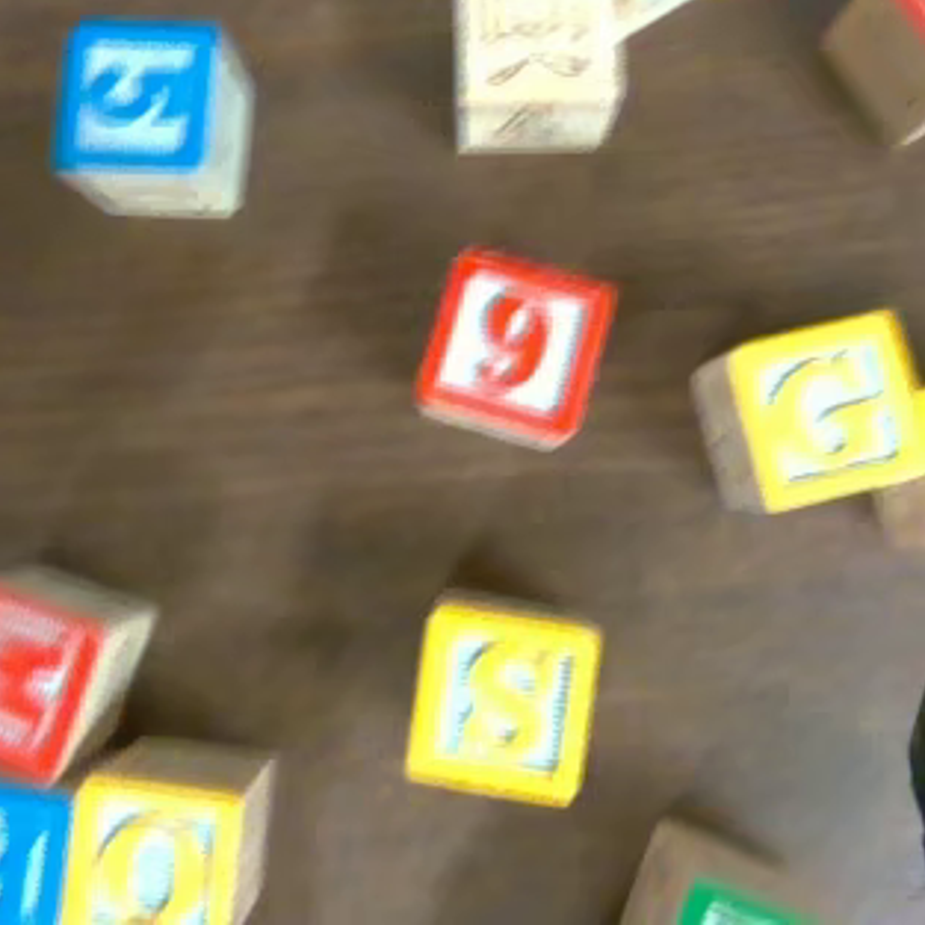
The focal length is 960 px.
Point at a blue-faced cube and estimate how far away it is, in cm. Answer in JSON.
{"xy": [158, 87], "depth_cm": 19.2}
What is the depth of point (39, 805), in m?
0.177
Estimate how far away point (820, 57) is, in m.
0.212
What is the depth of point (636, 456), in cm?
20.6
